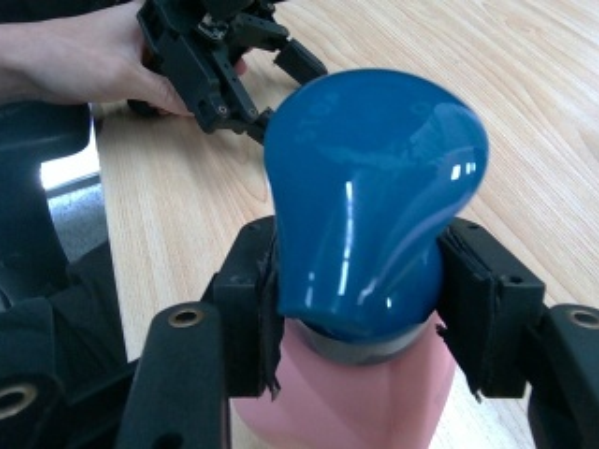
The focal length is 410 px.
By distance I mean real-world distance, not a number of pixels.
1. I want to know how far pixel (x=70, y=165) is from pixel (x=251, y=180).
117.8 centimetres.
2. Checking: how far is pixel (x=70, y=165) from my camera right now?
125.5 centimetres.
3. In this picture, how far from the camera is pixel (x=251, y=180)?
28.6 centimetres.
